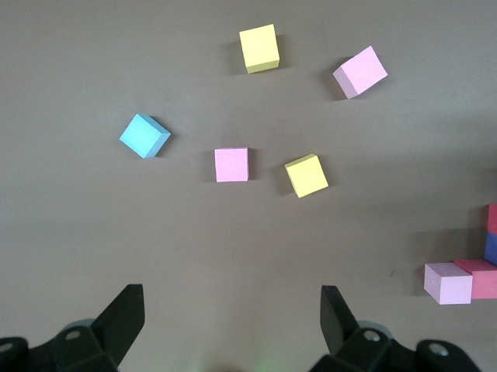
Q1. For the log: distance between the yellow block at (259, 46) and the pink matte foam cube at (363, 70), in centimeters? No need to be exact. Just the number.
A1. 19

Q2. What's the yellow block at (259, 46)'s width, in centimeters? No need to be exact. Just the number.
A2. 6

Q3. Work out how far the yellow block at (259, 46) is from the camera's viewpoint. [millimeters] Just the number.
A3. 526

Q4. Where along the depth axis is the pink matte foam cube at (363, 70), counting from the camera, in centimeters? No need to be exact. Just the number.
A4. 53

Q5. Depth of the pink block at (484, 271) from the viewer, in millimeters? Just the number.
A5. 593

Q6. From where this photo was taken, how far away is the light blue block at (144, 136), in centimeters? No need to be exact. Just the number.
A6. 57

